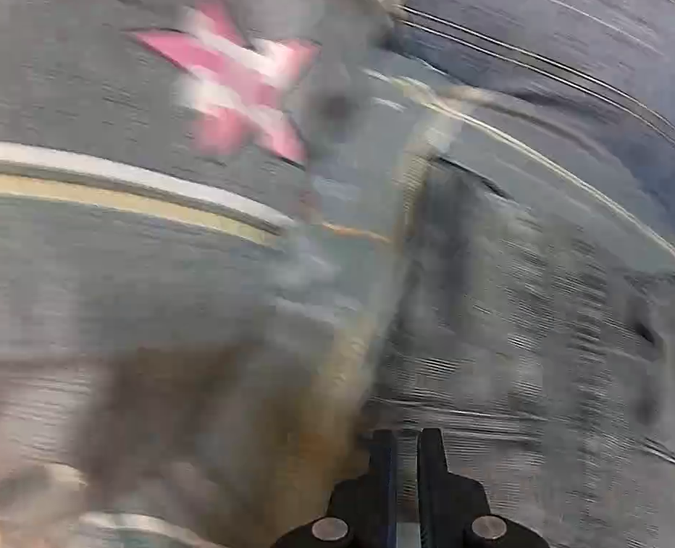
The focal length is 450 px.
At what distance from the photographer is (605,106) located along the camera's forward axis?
41.5cm

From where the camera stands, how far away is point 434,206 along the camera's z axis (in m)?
0.225

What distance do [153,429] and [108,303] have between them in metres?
0.052

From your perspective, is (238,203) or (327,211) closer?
(238,203)

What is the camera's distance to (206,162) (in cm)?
16.7

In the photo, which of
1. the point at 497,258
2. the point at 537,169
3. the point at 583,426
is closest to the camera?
the point at 583,426

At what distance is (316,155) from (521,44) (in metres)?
0.298

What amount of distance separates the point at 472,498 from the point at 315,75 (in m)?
0.218

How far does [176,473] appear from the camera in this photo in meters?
0.159

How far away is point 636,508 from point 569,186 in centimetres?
29.5

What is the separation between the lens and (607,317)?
0.218 m

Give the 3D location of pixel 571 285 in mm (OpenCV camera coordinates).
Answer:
(128, 4, 221)

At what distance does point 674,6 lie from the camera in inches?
12.73

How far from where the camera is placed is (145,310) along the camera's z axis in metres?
0.138

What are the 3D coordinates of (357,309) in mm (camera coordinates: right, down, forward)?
(10, 18, 225)

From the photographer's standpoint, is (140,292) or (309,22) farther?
(309,22)

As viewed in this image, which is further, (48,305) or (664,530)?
(664,530)

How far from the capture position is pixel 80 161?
0.123 m

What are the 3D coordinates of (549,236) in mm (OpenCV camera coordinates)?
(118, -24, 230)

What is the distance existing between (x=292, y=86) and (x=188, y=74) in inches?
2.45

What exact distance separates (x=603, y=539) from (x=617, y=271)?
0.539ft

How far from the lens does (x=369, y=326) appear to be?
222mm

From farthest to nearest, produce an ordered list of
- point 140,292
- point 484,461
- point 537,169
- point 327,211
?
point 537,169 > point 327,211 > point 484,461 > point 140,292
